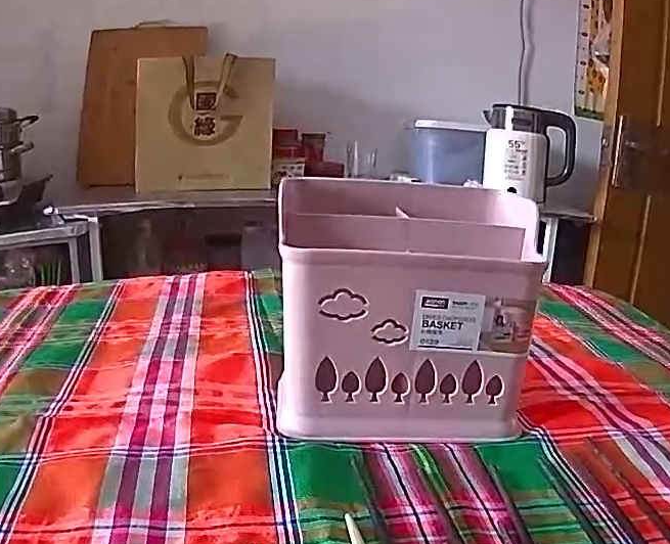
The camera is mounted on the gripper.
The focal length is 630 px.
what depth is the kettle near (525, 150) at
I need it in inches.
Somewhere near 53.4 in.

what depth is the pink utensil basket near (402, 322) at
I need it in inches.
Somewhere near 13.4 in.

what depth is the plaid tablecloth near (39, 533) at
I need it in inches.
Somewhere near 9.8 in.

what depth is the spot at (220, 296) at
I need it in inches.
Somewhere near 24.3 in.

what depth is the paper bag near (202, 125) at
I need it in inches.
Somewhere near 55.2 in.

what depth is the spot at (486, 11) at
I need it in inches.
Somewhere near 67.8 in.

